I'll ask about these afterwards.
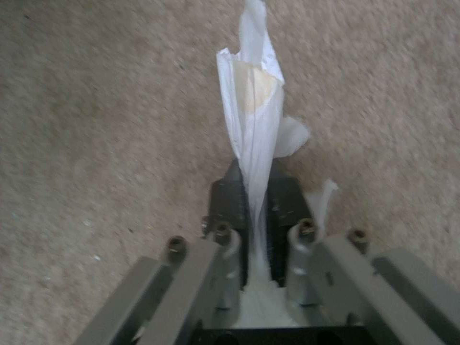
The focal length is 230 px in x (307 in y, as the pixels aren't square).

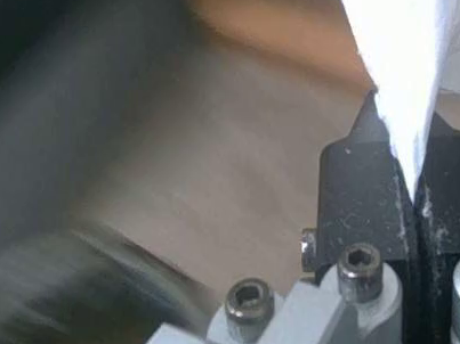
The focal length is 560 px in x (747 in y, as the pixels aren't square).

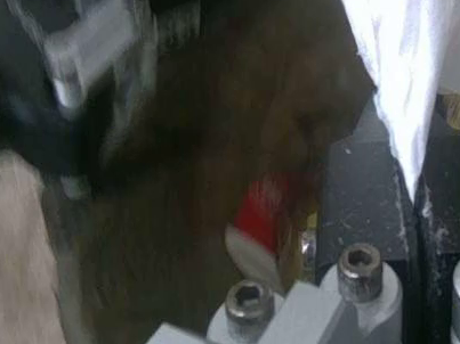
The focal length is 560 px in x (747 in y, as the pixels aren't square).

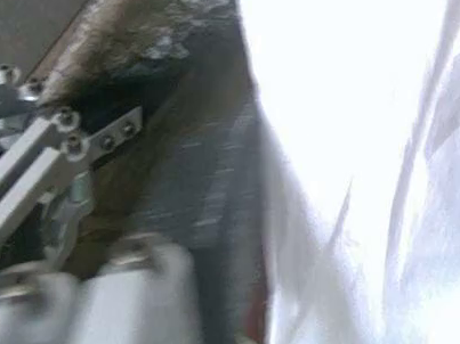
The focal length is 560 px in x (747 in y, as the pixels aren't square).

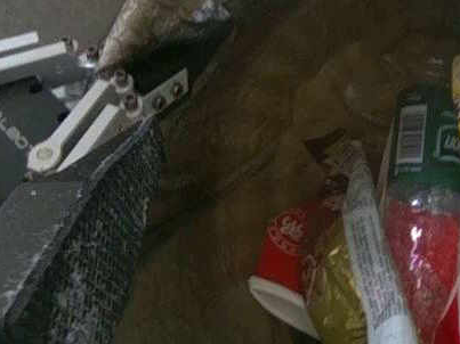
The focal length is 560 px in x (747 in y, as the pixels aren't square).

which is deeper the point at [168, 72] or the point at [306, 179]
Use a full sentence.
Seen from the camera, of the point at [168, 72] and the point at [306, 179] the further one is the point at [306, 179].
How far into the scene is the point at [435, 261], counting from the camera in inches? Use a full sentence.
The distance between the lens and the point at [435, 261] is 14.3 inches.
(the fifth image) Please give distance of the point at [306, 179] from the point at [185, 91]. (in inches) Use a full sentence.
The point at [185, 91] lies at a distance from the point at [306, 179] of about 5.9 inches.
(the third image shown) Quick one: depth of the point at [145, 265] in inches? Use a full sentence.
The point at [145, 265] sits 13.9 inches from the camera.
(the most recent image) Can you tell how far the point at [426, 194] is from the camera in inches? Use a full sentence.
The camera is separated from the point at [426, 194] by 14.5 inches.
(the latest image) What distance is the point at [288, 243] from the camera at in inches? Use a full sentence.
Looking through the camera, the point at [288, 243] is about 15.5 inches away.
